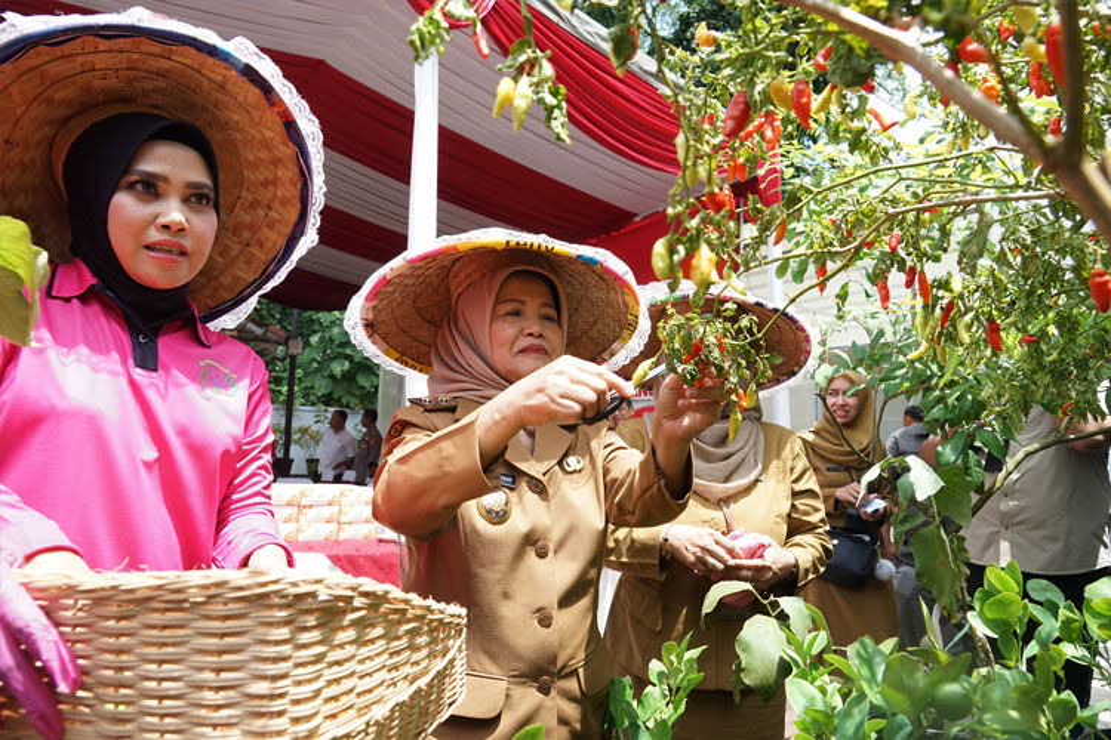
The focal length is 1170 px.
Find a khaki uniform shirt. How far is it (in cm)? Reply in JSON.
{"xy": [683, 591], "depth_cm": 230.7}
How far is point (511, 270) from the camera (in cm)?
193.9
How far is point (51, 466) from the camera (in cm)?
146.4
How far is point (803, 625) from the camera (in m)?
1.482
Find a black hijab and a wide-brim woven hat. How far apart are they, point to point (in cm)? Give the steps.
Black hijab: pixel (98, 191), depth ≈ 161.4 cm
Wide-brim woven hat: pixel (468, 255), depth ≈ 199.5 cm
Offset in the image plane ≈ 48.5 cm
Depth offset = 199.5 - 161.4 = 38.1 cm
Total distance = √(offset in the image plane² + depth offset²) = √(48.5² + 38.1²) = 61.7 cm
